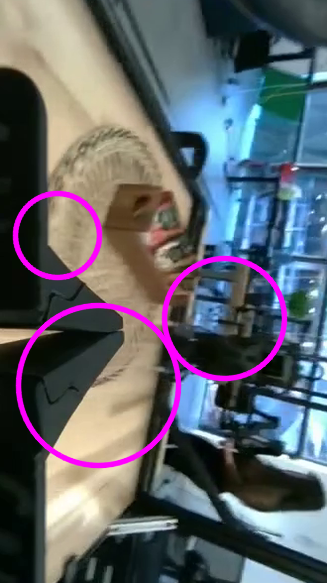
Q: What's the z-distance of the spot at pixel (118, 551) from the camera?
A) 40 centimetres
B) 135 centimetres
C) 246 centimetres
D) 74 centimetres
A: D)
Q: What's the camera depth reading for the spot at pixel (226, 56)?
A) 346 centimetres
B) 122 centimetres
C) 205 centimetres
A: A)
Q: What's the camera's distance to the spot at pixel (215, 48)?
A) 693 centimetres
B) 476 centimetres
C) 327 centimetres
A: C)
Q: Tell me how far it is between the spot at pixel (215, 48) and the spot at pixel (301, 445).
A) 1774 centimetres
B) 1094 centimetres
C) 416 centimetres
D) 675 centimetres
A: C)
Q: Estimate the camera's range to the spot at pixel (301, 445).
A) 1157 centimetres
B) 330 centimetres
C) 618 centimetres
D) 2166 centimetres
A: B)
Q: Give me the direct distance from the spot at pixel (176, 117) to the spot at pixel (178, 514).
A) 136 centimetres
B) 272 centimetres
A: B)
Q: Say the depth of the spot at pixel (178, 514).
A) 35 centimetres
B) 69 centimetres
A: B)
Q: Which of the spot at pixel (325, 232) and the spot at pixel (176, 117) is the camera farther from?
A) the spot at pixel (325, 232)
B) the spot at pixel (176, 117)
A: A)
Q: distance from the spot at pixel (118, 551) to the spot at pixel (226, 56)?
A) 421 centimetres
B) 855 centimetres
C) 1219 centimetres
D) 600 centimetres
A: A)
